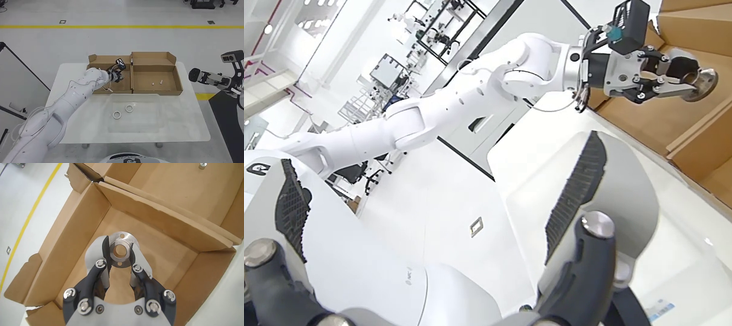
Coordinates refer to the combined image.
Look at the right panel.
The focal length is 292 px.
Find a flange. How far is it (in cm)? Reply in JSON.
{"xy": [703, 81], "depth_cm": 40.0}
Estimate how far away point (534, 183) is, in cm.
69.9
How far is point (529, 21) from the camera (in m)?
1.045
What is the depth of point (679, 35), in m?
0.542
